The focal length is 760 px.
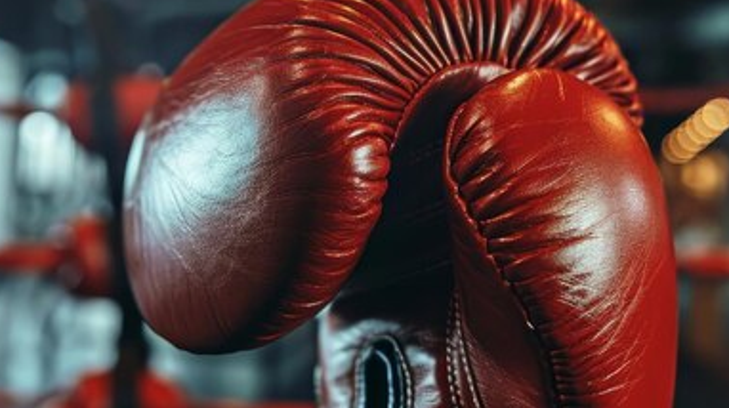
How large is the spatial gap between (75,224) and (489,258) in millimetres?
939

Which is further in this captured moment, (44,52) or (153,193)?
(44,52)

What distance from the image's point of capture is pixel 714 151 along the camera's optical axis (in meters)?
13.1

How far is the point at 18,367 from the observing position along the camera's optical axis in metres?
4.26

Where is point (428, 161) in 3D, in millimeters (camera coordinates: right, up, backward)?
(38, 25, -447)

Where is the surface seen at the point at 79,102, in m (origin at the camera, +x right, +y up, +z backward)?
(-0.40, 0.14, -1.06)

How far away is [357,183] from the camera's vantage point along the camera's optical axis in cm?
34

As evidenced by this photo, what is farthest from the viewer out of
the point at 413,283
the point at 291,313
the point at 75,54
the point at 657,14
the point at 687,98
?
the point at 657,14

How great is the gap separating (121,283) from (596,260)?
2.70 feet

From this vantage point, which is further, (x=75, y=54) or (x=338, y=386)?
(x=75, y=54)

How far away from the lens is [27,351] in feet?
15.2

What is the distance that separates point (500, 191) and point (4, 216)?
8.59 m

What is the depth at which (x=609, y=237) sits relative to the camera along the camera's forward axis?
0.37 m

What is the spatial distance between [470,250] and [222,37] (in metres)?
0.16

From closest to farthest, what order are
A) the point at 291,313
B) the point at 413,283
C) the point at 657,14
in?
the point at 291,313 → the point at 413,283 → the point at 657,14

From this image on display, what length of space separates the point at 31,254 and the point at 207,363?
8.28 feet

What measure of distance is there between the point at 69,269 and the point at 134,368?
7.7 inches

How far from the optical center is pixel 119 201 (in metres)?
1.01

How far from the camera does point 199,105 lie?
37 centimetres

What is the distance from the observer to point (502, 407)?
0.39m

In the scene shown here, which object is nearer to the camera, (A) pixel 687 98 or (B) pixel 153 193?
(B) pixel 153 193

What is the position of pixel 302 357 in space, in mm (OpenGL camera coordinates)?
(-358, -886, -4386)

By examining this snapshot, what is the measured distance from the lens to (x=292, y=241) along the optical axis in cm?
33
